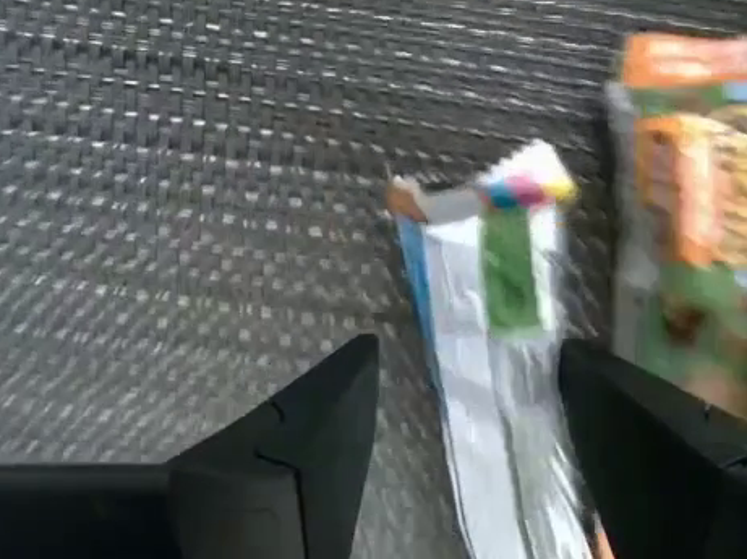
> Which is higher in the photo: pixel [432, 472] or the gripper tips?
The gripper tips
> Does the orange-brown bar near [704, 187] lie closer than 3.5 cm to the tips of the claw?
No
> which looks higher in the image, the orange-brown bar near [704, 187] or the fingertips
The orange-brown bar near [704, 187]
